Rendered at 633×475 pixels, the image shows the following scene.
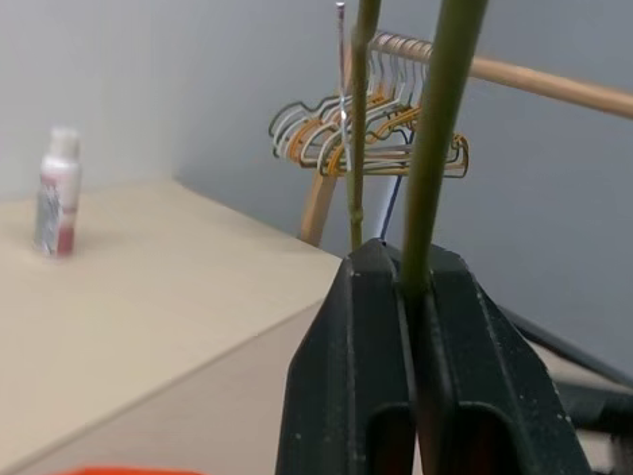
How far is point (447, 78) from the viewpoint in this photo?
6.0 cm

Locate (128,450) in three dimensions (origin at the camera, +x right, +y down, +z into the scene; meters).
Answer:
(-0.120, 0.137, 0.348)

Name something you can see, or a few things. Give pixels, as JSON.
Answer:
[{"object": "olive wire", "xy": [432, 174]}]

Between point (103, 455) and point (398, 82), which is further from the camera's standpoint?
point (398, 82)

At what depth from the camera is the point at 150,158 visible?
2.640ft

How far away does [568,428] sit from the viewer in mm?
60

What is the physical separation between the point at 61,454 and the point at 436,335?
339 millimetres

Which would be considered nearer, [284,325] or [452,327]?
[452,327]

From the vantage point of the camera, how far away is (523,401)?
0.200 ft

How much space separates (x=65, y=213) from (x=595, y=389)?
1.660ft

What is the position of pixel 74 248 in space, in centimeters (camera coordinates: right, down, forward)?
(-27.2, 1.3, 61.1)

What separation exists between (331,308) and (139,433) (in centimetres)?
33.8

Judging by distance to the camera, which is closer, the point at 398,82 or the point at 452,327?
the point at 452,327

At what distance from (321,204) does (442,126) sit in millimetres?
735

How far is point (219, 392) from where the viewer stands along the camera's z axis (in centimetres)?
42.7

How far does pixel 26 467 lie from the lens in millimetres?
319

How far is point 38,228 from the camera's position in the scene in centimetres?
56.6

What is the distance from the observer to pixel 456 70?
2.35 inches
